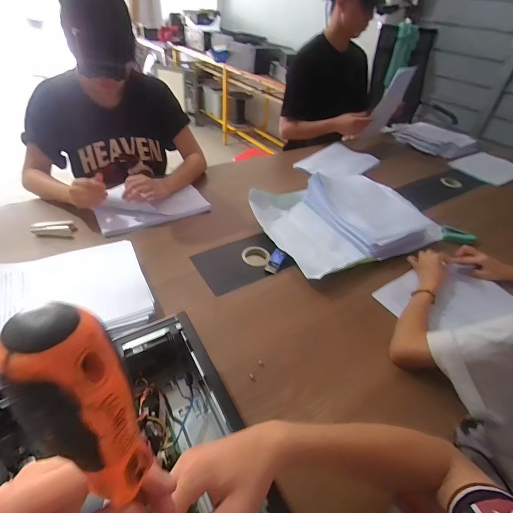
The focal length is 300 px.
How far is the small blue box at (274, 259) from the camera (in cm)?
75.4
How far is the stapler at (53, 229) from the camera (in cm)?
74.5
